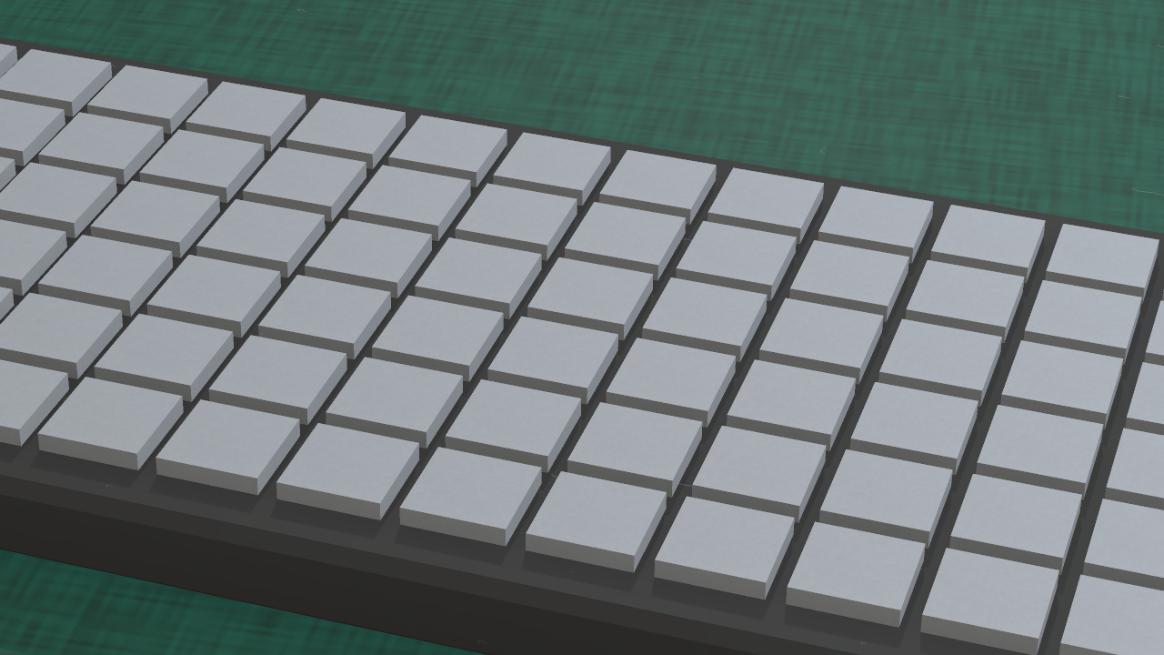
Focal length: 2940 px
Input: Looking at this photo, what's the depth of point (1101, 243)?
A: 86.9 cm
B: 48.4 cm
C: 156.0 cm
Output: B
Input: nearer the camera? point (347, 226) or point (482, 550)
A: point (347, 226)
B: point (482, 550)
Output: B
Input: What is the distance between the camera and point (405, 345)?
A: 87.4 cm
B: 12.3 cm
C: 23.7 cm
D: 45.5 cm
Output: D
Input: In this photo, does point (746, 220) lie less than 90 cm from the point the shot was taken from?
A: Yes
B: No
Output: A
Input: How much distance separates the camera from point (663, 518)?
A: 72.3 cm
B: 24.7 cm
C: 42.3 cm
Output: C
Input: Q: distance between point (663, 518) and point (482, 550)?
A: 2.7 cm
B: 5.2 cm
Output: A
